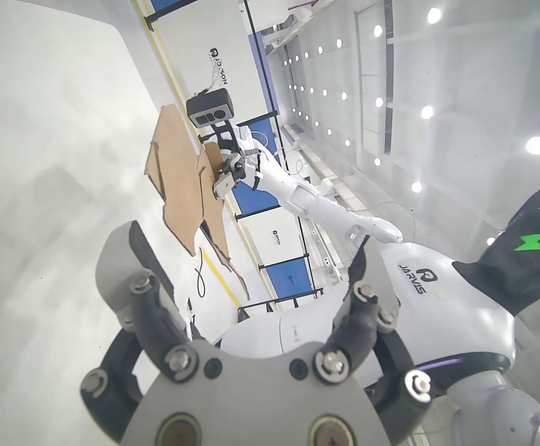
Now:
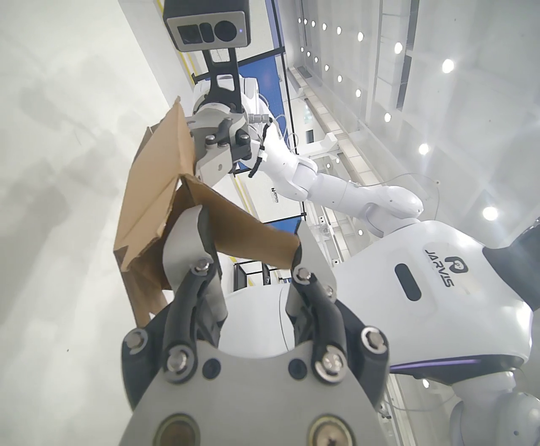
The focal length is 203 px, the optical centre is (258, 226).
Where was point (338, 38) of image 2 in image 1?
[324, 99]
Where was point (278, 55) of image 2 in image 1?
[272, 117]
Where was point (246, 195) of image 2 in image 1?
[249, 240]
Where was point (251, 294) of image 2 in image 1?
[254, 321]
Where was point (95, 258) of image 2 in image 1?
hidden
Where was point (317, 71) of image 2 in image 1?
[308, 127]
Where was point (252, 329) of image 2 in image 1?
[255, 353]
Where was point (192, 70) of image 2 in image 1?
[199, 132]
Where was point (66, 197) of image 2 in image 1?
[110, 227]
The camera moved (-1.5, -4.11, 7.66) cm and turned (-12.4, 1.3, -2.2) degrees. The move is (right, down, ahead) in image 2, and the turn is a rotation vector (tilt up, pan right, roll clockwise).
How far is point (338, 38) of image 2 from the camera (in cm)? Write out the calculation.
In image 1: (324, 99)
Lens distortion: too large to triangulate
Depth by eye ≈ 491.1 cm
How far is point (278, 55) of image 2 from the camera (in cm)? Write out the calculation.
In image 1: (272, 117)
Lens distortion: too large to triangulate
Depth by eye ≈ 243.1 cm
